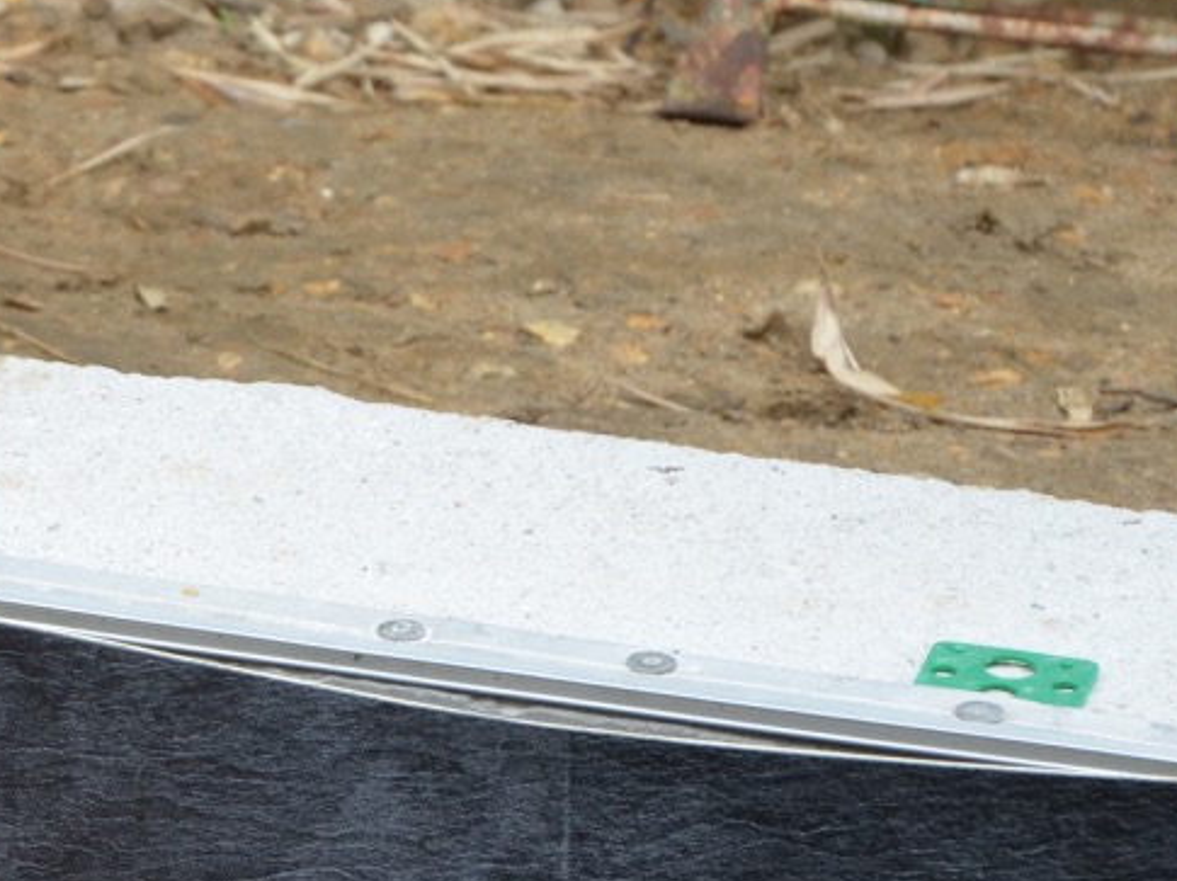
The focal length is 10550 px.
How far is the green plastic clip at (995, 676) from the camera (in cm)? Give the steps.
Edge pixels: (922, 660), (1095, 686)
Actual span ≈ 6.0 cm
Apparent span = √((1095 - 922)² + (686 - 660)²) = 175 px
Depth = focal length × actual span / apparent span = 10550 × 6.0 / 175 = 361.7 cm
